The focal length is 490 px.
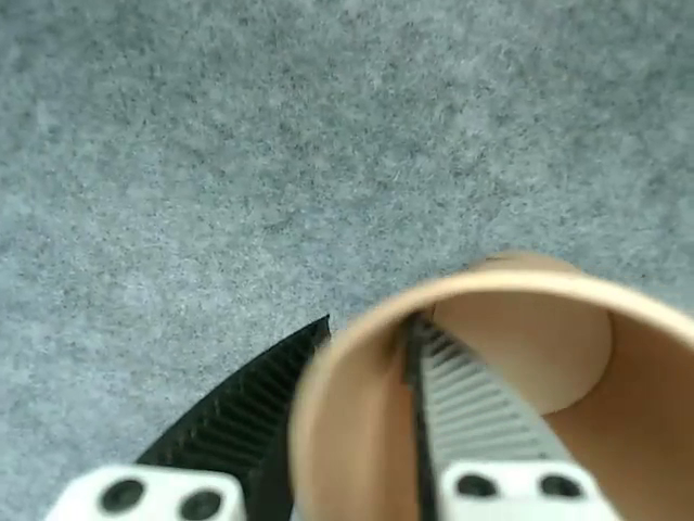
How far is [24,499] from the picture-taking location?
18.5cm

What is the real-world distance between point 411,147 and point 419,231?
0.084ft

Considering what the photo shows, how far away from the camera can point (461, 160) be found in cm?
14.6

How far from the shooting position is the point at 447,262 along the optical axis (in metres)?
0.154

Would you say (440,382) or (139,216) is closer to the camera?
(440,382)

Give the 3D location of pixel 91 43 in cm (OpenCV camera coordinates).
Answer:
(-7.5, -6.3, 14.4)

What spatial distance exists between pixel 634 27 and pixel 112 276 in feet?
0.567

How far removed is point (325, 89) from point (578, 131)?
7.4 centimetres

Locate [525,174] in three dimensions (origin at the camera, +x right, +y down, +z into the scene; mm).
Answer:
(53, -25, 146)

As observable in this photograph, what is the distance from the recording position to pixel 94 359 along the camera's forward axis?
0.555ft

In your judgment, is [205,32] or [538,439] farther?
[205,32]

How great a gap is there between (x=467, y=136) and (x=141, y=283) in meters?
0.113

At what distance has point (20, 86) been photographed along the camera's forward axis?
5.84 inches

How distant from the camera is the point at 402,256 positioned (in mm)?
154

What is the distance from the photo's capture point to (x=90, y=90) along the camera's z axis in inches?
5.81

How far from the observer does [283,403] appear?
0.337ft

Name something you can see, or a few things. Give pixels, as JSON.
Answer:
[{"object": "paper cup", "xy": [543, 347]}]
